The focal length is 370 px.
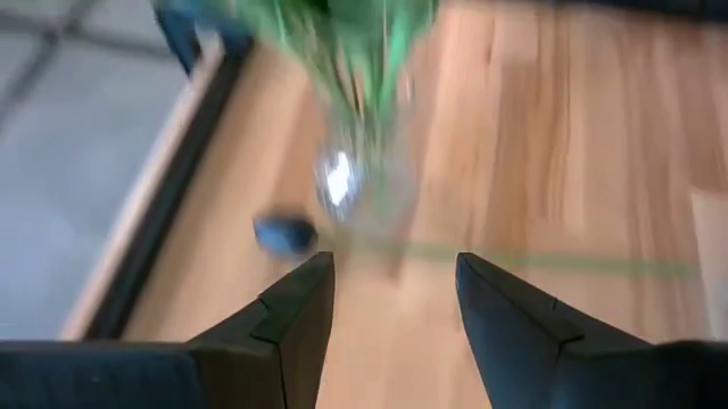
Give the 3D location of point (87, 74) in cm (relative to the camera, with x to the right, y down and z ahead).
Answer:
(-109.5, -52.3, 142.6)

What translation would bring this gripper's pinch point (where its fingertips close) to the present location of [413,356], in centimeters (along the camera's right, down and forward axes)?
(2.3, 8.5, 14.7)

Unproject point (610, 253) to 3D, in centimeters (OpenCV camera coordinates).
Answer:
(18.9, 3.6, 28.4)

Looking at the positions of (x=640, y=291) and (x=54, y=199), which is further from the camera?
(x=54, y=199)

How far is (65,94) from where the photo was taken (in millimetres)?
1385

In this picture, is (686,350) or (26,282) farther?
(26,282)

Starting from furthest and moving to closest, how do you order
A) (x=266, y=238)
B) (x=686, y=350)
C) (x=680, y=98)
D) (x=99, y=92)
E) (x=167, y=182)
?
(x=99, y=92), (x=680, y=98), (x=167, y=182), (x=266, y=238), (x=686, y=350)

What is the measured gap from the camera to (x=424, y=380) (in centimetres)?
25.0

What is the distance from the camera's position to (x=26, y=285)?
3.575 ft

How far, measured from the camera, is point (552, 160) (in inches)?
12.51

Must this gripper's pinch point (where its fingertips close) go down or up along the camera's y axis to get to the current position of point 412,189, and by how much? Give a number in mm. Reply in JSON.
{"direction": "up", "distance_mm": 35}

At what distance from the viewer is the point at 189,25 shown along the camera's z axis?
13.51 inches

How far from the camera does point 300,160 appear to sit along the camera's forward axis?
1.052 ft

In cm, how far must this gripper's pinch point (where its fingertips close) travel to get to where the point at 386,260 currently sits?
17.6

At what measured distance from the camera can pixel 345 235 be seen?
0.958ft

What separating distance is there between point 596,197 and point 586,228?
32 mm

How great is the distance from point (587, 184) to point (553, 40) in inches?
6.58

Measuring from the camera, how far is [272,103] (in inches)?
13.61

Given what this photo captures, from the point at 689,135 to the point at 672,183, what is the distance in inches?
2.25

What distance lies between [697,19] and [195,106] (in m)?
0.508

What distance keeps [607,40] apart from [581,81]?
0.220 feet

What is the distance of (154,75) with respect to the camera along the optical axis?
1.416m

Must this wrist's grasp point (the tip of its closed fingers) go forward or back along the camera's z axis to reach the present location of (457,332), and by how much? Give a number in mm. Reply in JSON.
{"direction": "forward", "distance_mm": 153}

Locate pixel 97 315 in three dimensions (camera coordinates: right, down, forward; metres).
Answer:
(-0.191, 0.077, 0.259)

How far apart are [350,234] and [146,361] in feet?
0.847

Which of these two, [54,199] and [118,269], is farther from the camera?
[54,199]

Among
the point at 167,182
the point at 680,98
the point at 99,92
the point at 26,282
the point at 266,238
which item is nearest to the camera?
the point at 266,238
